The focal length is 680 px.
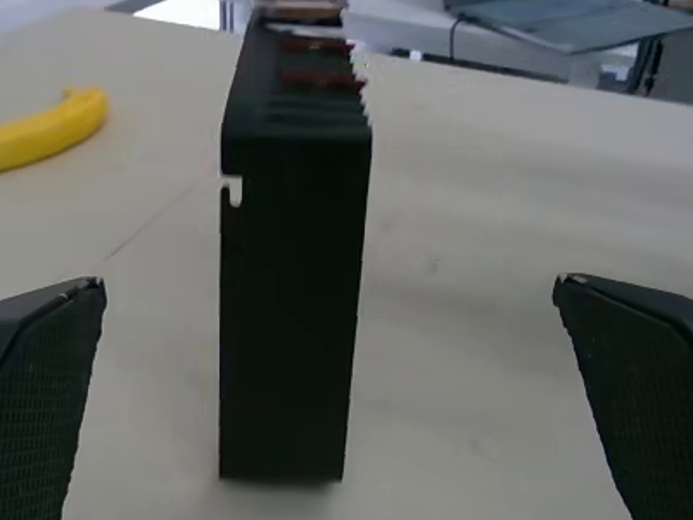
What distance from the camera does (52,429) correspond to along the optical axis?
7.9 cm

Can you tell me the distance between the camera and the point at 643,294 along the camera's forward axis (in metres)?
0.089

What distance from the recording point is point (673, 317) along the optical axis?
0.263 feet

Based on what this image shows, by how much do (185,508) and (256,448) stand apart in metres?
0.046

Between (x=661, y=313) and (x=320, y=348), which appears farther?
(x=320, y=348)

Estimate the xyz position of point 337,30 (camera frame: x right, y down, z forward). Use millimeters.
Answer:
(-4, -98, 287)

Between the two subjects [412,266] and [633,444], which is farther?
[412,266]

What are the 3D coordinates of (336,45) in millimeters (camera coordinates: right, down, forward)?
(-4, -85, 267)

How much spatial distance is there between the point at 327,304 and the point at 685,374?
6.30 inches

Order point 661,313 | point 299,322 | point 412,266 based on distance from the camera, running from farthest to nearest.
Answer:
1. point 412,266
2. point 299,322
3. point 661,313

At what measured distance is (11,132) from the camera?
480 mm

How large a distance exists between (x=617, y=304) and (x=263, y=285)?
0.150 m

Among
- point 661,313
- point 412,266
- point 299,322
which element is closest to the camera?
point 661,313

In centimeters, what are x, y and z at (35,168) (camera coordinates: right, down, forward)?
(-24.1, -7.1, 50.5)

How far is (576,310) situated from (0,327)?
0.074 meters

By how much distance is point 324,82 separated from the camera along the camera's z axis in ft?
0.767

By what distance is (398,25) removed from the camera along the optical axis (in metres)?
0.995

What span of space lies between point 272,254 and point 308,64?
7.5cm

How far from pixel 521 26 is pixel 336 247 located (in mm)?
853

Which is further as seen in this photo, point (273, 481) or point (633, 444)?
point (273, 481)

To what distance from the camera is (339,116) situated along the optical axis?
8.34 inches

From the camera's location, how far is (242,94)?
0.729 feet

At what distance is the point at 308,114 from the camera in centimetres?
21.2
